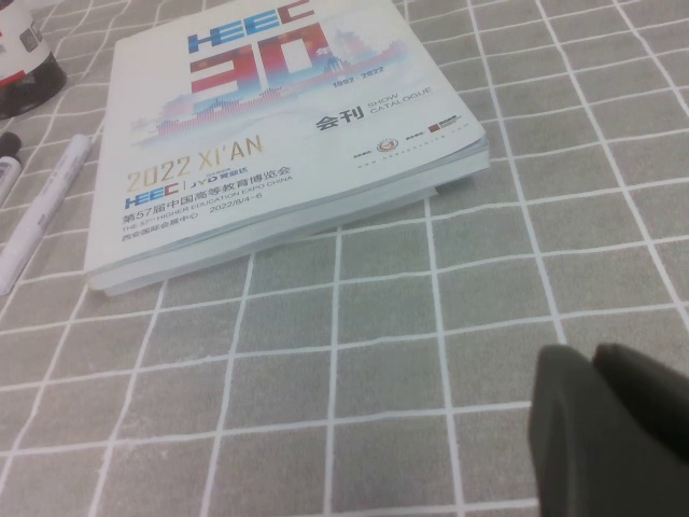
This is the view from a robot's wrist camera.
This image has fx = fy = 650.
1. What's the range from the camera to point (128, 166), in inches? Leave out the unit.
16
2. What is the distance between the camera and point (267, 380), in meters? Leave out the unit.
0.29
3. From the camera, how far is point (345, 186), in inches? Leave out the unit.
13
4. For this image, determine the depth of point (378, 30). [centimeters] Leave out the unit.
43
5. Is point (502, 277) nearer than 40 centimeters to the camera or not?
yes
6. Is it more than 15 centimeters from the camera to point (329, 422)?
yes
